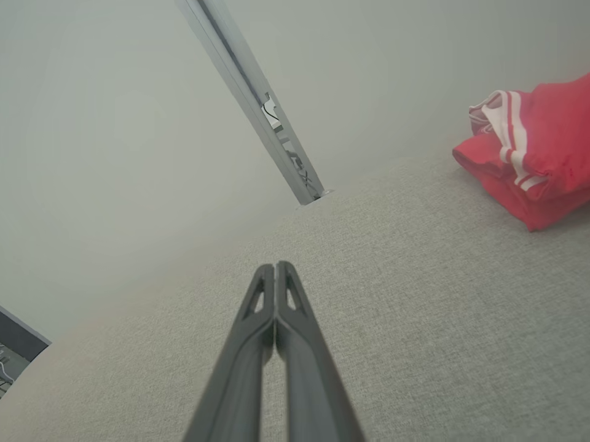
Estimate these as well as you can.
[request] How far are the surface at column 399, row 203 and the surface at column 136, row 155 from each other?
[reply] approx. 557 millimetres
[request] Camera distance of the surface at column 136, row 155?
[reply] approx. 625 millimetres
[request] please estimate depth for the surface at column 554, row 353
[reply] approx. 158 millimetres
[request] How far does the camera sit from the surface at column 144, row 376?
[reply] approx. 302 millimetres
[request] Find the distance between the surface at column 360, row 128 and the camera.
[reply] approx. 640 millimetres
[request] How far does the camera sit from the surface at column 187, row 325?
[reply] approx. 336 millimetres
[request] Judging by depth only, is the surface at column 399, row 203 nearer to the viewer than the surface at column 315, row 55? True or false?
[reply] true
